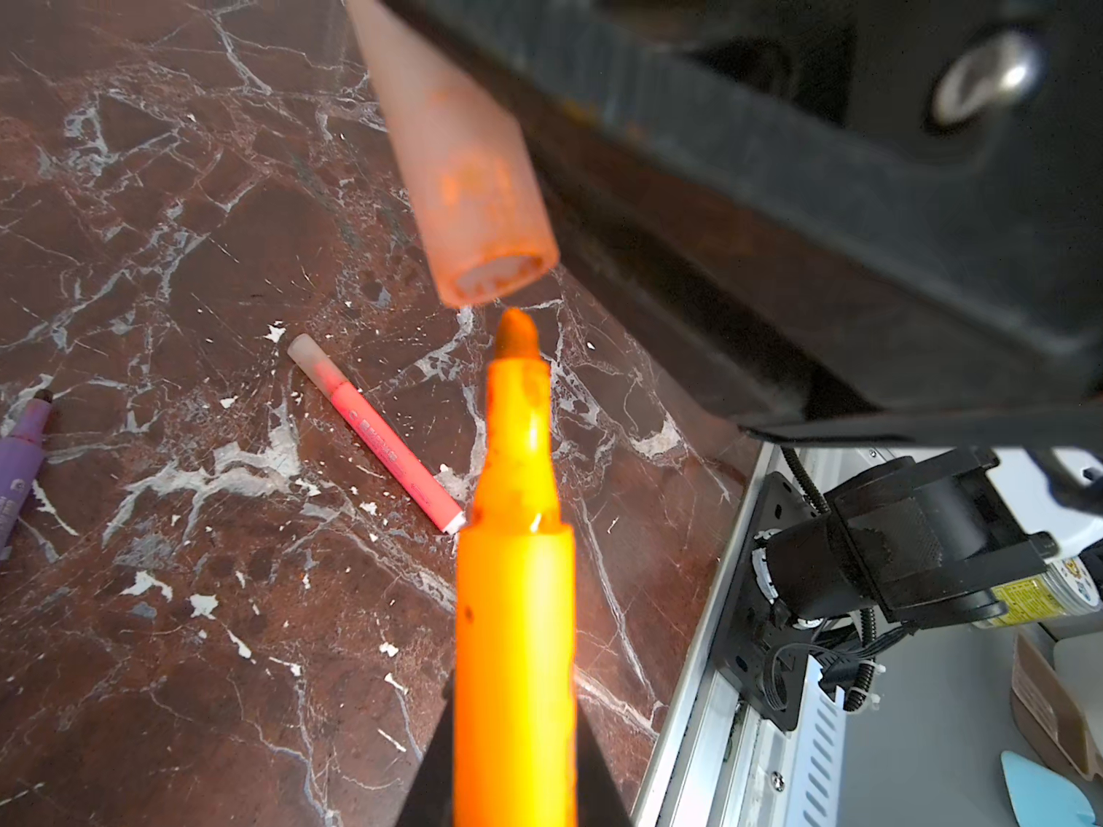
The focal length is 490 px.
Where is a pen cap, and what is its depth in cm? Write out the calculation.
Location: (303, 350)
Edge pixels: (293, 339), (338, 388)
Size in the image = sqrt((338 - 293)^2 + (388 - 339)^2) = 67 px
True size: about 3.6 cm
Depth = focal length * true size / size in the image = 490 * 3.6 / 67 = 26.3 cm
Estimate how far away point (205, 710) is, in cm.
19.3
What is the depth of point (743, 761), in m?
0.298
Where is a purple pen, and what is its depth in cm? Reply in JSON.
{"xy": [12, 478], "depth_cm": 18.7}
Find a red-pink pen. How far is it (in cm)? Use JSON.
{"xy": [444, 511], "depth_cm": 27.0}
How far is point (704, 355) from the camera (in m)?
0.076
